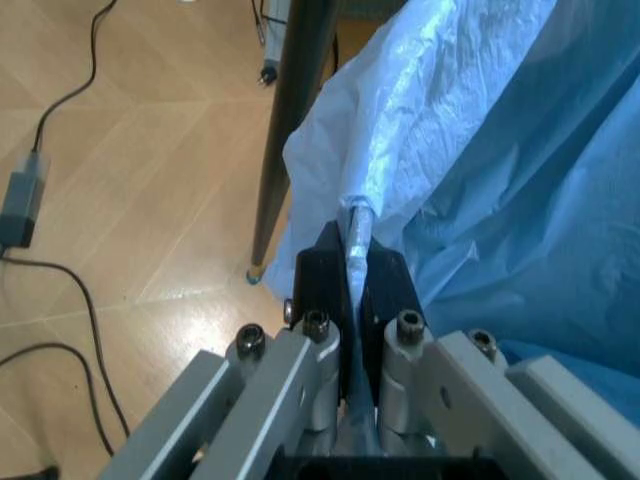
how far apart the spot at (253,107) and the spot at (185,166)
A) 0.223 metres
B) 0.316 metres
A)
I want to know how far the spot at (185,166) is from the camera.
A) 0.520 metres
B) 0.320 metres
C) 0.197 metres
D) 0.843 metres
D)
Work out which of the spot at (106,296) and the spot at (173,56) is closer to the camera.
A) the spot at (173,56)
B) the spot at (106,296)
B)
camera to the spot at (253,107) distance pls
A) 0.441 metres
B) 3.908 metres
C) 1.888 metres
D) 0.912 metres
D)
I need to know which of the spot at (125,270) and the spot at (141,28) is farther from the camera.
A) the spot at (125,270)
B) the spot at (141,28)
B)
